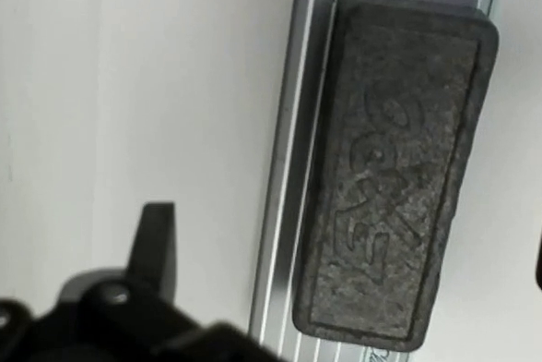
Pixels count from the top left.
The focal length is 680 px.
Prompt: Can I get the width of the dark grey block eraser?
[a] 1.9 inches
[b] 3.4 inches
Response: a

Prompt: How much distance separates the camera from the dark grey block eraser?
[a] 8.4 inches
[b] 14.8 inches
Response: a

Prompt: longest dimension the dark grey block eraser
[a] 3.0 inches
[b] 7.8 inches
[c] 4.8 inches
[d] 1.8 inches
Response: c

